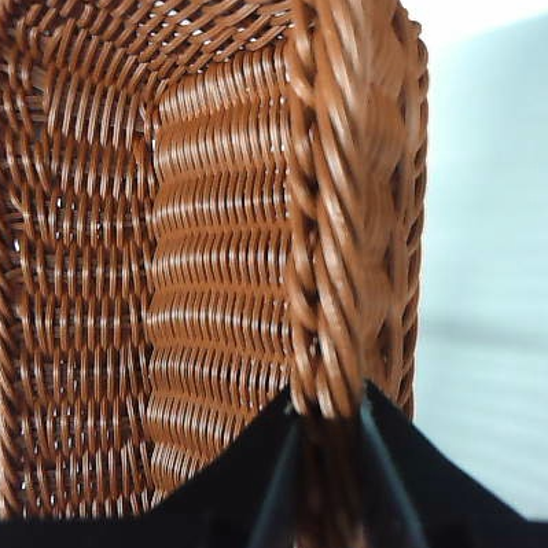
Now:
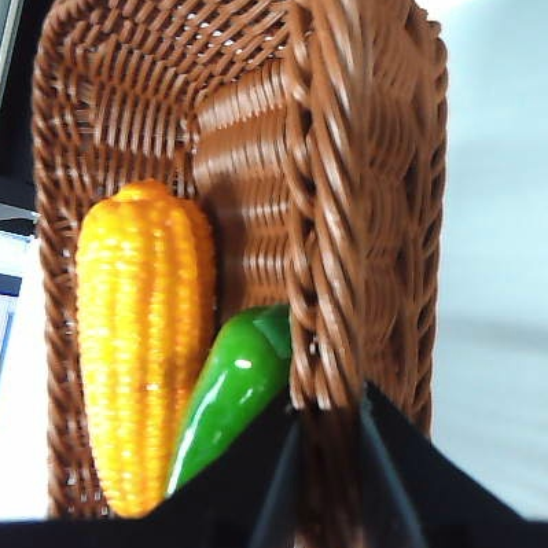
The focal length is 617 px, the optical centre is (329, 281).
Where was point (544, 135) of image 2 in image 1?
[478, 127]
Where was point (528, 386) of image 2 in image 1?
[456, 326]
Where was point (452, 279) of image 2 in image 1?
hidden
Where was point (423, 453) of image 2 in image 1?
on the gripper
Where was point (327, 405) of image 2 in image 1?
moved
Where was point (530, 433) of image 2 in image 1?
[456, 363]
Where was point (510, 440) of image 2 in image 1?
[439, 370]
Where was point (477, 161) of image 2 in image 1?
hidden
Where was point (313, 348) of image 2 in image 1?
moved
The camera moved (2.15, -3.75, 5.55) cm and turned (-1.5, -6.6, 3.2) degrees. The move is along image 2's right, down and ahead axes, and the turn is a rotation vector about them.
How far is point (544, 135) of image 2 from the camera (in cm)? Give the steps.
Same point in image 1: (478, 127)
Lens distortion: small
With the camera's turn undone = (478, 127) rotated by (1.5, 6.6, -3.2) degrees = (547, 94)
Parallax in y = 94 - 135 = -41 px
Pixels from centre = 94 - 281 = -187 px
Depth = (focal length * move down - pixels from centre * move ahead) / parallax = (617 * (-3.75) - (-187) * 5.55) / (-41) = (-2313.75 - (-1037.85)) / (-41) = -1275.9 / (-41) = 31.1 cm
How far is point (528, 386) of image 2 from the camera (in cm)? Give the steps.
Same point in image 1: (456, 326)
Lens distortion: small
With the camera's turn undone = (456, 326) rotated by (1.5, 6.6, -3.2) degrees = (534, 302)
Parallax in y = 302 - 386 = -84 px
Pixels from centre = 302 - 281 = 21 px
Depth = (focal length * move down - pixels from centre * move ahead) / parallax = (617 * (-3.75) - 21 * 5.55) / (-84) = (-2313.75 - 116.55) / (-84) = -2430.3 / (-84) = 28.9 cm
